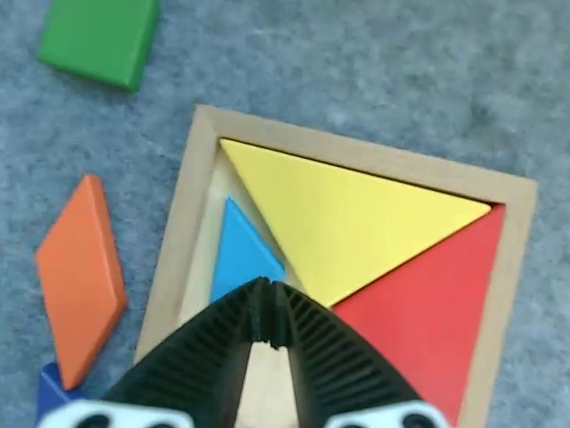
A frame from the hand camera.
Checking: how far is pixel <47, 370> from my camera right now, in centimeters? Tell me briefly.
Roughly 14.1 cm.
which is nearer, pixel <213, 339> or pixel <439, 127>
Tell me briefly.
Pixel <213, 339> is in front.
Taking 20 cm as the threshold, is pixel <483, 74> beyond it from the camera?
No
What is the distance between pixel <439, 127> and pixel <329, 336>, measured point to point, in centimeters? Tell me briefly.
Just about 9.1 cm.
What's the camera depth reading for pixel <329, 336>, in centimeters? Tell me briefly.
Close to 9.8 cm.
Estimate the distance that separates pixel <47, 370> and pixel <483, 74>. Give it in centimeters. Tell me briefly.
roughly 18.8 cm
Check: pixel <242, 238> nearer than 6.4 cm to camera?
No
